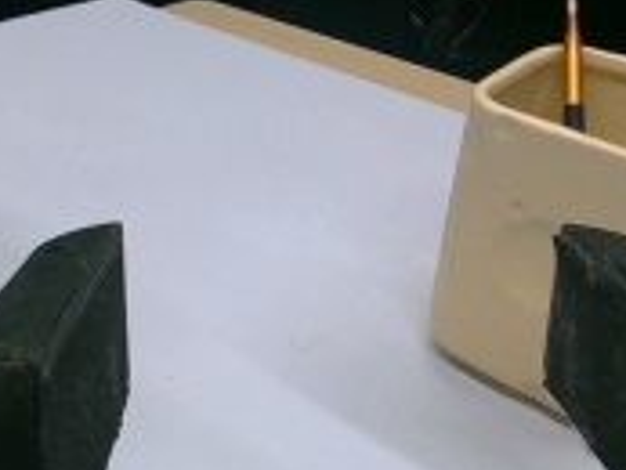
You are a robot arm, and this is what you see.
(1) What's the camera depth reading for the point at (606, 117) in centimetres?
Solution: About 30.8 cm
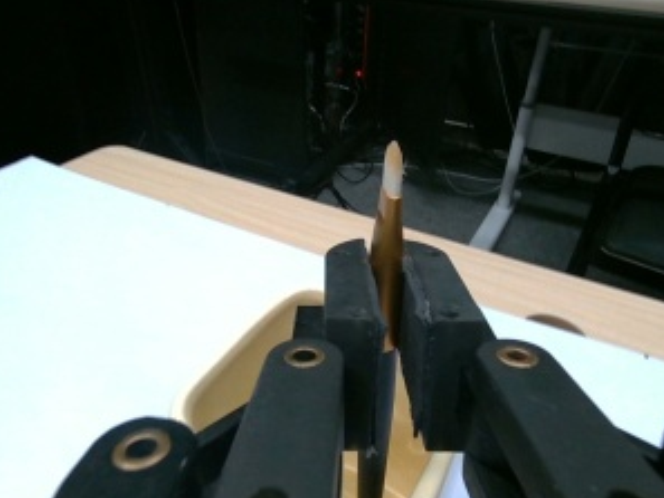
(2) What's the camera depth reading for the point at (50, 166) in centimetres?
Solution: About 51.8 cm
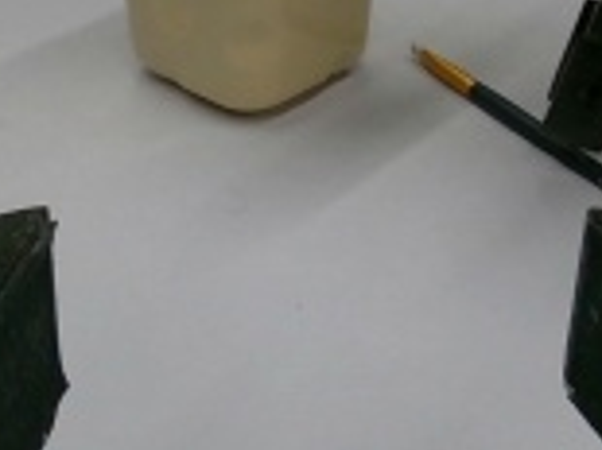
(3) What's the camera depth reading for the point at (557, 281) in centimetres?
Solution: About 26.9 cm
